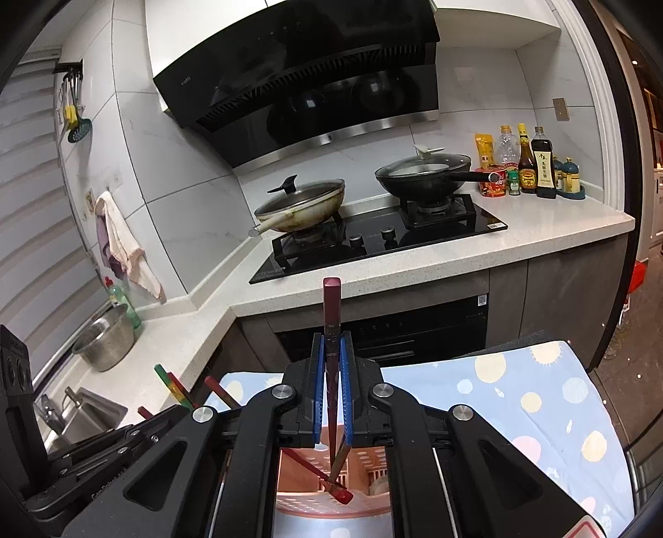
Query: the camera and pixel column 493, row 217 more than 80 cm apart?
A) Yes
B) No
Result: B
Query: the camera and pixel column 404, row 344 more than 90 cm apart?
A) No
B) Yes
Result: A
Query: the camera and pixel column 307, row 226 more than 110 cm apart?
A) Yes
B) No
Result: B
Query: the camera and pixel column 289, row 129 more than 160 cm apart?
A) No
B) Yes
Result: A
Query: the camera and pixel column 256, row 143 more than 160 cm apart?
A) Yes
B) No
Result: B
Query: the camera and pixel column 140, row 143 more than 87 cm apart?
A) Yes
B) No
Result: B
